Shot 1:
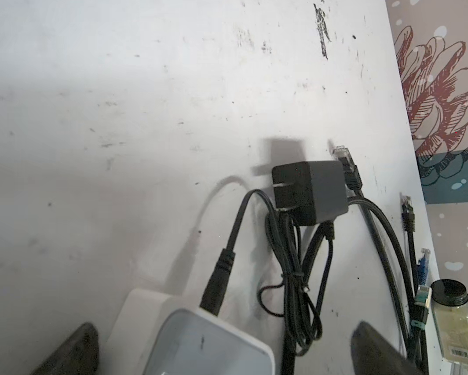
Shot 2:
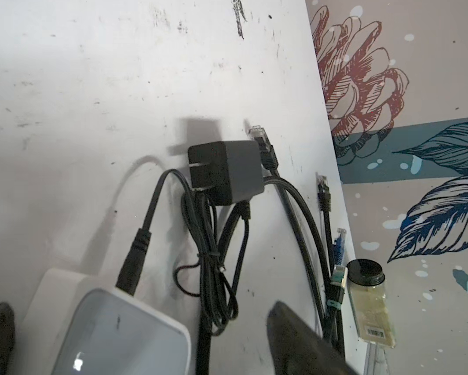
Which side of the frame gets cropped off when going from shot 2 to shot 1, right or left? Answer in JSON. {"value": "right"}
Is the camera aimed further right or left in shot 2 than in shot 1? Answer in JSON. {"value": "right"}
